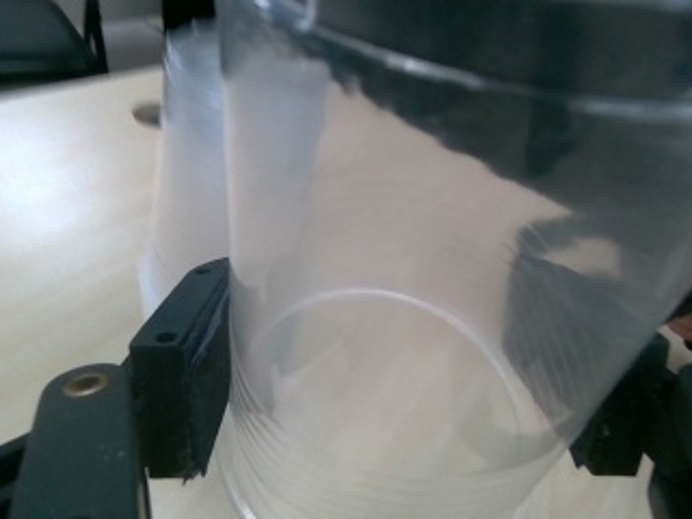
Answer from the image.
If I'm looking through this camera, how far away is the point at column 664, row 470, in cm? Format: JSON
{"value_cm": 7.0}
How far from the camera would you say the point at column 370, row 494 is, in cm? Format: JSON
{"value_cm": 8.1}
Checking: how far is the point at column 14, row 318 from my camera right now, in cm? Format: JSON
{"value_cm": 25.8}
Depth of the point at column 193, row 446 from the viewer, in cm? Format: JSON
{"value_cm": 7.3}
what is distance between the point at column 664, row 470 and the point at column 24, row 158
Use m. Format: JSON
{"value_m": 0.424}
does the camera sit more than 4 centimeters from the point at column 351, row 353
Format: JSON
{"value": true}
